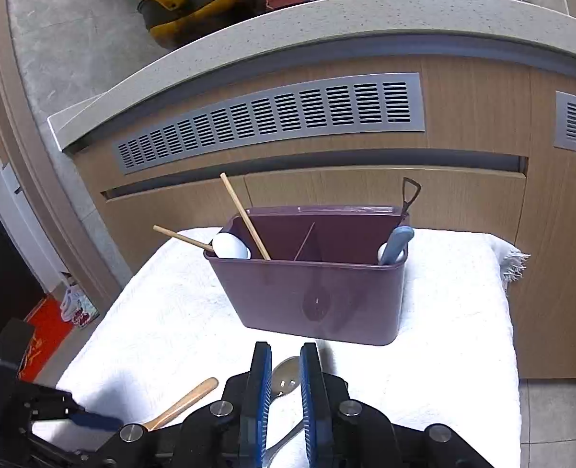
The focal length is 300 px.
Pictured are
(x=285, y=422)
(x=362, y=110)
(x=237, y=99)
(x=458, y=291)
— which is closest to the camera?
(x=285, y=422)

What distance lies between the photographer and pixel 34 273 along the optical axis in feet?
4.730

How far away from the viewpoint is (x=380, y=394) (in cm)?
22.1

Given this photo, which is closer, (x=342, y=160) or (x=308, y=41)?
(x=308, y=41)

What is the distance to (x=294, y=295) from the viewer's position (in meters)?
0.261

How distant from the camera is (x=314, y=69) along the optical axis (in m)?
0.348

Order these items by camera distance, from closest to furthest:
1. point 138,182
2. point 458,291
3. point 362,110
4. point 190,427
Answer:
point 190,427 → point 458,291 → point 362,110 → point 138,182

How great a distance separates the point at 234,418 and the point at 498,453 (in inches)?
9.00

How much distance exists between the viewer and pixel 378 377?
23.7 cm

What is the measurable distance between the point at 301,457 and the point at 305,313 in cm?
13.3

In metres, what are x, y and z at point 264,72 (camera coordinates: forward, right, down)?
(0.371, -0.031, -0.230)

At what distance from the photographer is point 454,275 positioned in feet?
1.046

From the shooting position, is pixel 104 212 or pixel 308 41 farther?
pixel 104 212

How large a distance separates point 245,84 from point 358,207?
25.6 centimetres

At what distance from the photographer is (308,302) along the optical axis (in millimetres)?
259

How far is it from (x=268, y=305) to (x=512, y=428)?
0.861 feet

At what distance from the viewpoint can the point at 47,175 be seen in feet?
1.785

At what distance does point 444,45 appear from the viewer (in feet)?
0.875

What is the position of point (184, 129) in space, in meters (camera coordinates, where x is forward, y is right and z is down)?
(0.470, -0.177, -0.186)

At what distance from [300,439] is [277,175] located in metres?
0.374

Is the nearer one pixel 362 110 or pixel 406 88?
pixel 406 88

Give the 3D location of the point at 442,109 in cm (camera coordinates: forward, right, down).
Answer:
(31.5, 19.3, -16.4)

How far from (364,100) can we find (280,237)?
0.212m
